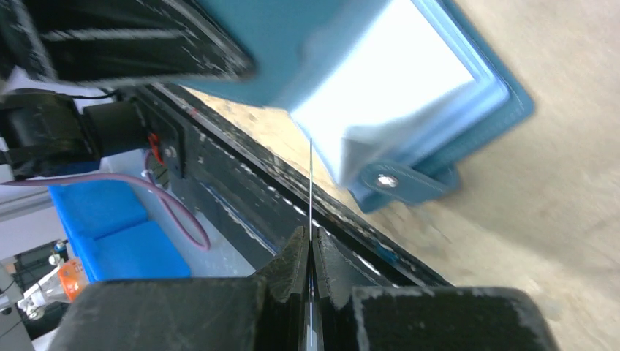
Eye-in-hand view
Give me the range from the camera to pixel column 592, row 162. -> 11.5 cm, roughly.
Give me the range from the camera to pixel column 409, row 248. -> 18.9 cm, roughly.
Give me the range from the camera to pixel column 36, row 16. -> 10.4 cm, roughly.
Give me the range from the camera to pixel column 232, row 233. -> 33.9 cm, roughly.
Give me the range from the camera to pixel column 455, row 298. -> 3.2 cm, roughly.
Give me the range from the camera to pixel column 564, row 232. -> 12.9 cm, roughly.
